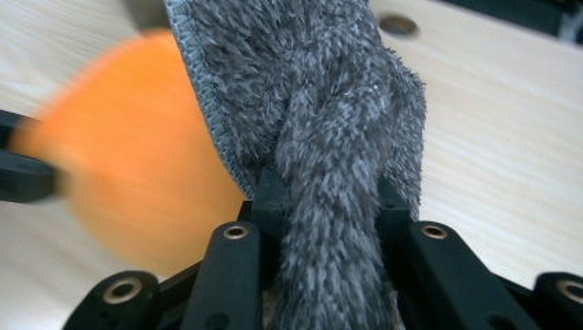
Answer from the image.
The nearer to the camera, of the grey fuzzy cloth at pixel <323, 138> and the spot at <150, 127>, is the grey fuzzy cloth at pixel <323, 138>.
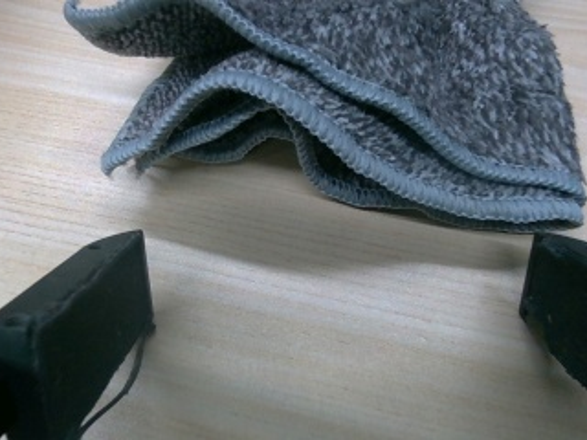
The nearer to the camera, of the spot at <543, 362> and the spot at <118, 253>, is the spot at <118, 253>.
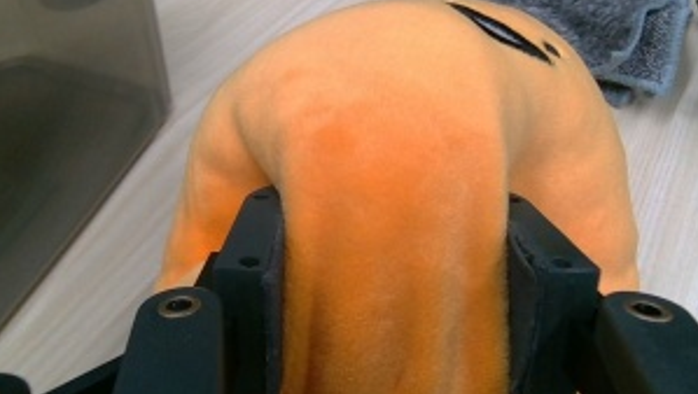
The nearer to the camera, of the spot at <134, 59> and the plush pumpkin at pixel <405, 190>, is the plush pumpkin at pixel <405, 190>.
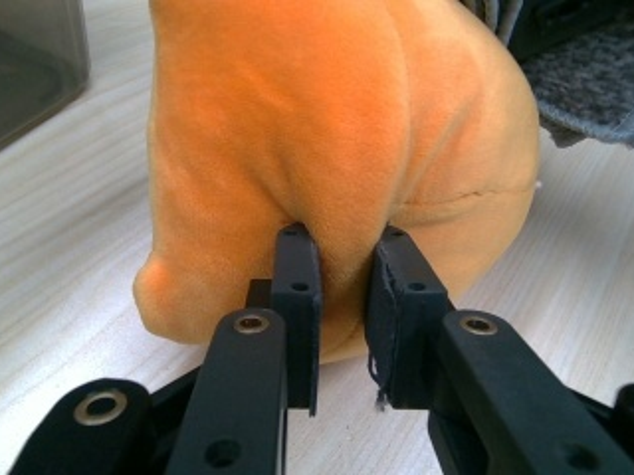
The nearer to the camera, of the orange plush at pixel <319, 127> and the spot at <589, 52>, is the orange plush at pixel <319, 127>.
